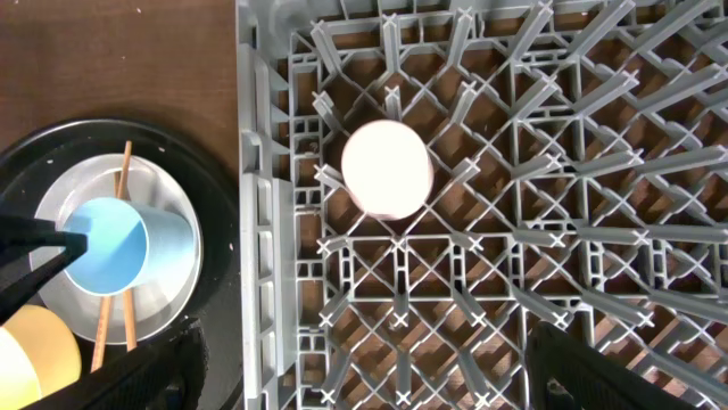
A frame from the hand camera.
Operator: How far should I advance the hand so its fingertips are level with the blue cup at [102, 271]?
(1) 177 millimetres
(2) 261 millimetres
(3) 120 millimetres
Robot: 1
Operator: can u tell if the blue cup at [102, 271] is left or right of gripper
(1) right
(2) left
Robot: 2
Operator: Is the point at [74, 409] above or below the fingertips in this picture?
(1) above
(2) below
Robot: 2
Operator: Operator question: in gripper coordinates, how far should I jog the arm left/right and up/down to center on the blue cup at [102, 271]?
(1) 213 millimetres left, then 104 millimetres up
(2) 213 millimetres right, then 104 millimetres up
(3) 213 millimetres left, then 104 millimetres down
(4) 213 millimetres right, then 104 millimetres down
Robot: 3
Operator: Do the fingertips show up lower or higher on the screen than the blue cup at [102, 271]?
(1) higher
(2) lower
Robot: 2
